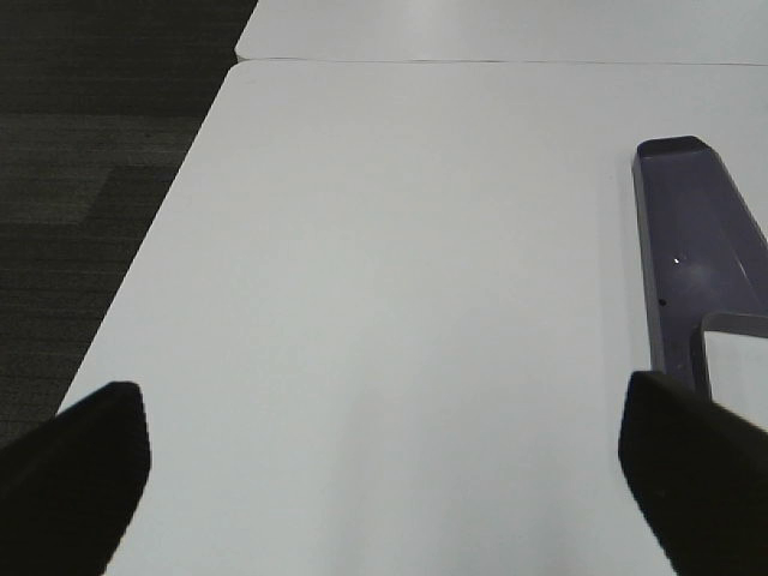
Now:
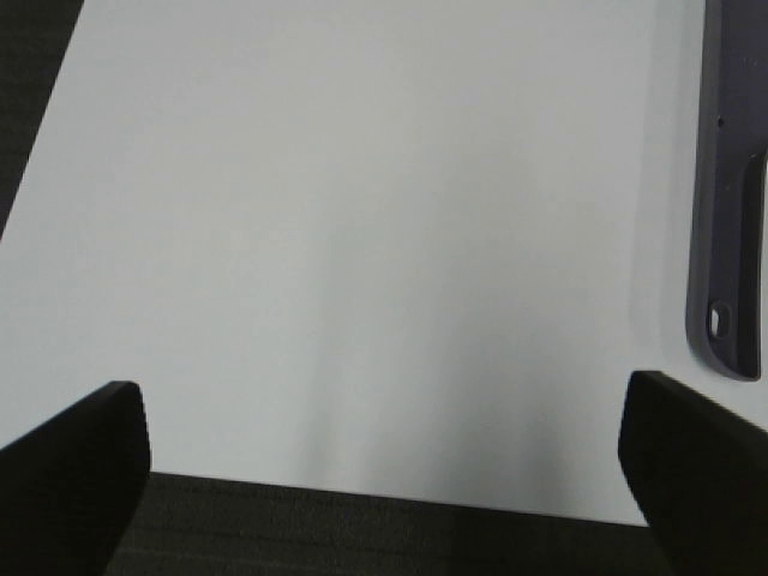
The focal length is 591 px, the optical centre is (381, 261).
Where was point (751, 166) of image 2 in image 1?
[692, 334]
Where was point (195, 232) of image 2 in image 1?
[223, 397]
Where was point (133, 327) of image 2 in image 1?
[161, 483]
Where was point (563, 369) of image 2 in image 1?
[556, 513]
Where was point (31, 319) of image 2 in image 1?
hidden
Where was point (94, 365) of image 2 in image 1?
hidden
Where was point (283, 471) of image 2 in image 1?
out of view
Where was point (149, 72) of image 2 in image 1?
[196, 275]
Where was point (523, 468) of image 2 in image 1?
out of view
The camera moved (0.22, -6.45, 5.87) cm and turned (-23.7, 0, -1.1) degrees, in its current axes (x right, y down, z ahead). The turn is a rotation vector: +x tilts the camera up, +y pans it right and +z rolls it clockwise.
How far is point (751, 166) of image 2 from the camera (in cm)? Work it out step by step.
In image 1: (692, 334)
Lens distortion: small
Corrected for the turn = (692, 334) rotated by (23.7, 0, 1.1) degrees = (703, 91)
Parallax in y = 91 − 166 = -75 px
Pixels from centre = 91 − 261 = -170 px
Depth = (focal length × move down − pixels from centre × move ahead) / parallax = (591 × (-6.45) − (-170) × 5.87) / (-75) = (-3811.95 − (-997.9)) / (-75) = -2814.05 / (-75) = 37.5 cm
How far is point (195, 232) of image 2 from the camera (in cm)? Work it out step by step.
In image 1: (223, 397)
Lens distortion: small
Corrected for the turn = (223, 397) rotated by (23.7, 0, 1.1) degrees = (224, 146)
Parallax in y = 146 − 232 = -86 px
Pixels from centre = 146 − 261 = -115 px
Depth = (focal length × move down − pixels from centre × move ahead) / parallax = (591 × (-6.45) − (-115) × 5.87) / (-86) = (-3811.95 − (-675.05)) / (-86) = -3136.9 / (-86) = 36.5 cm
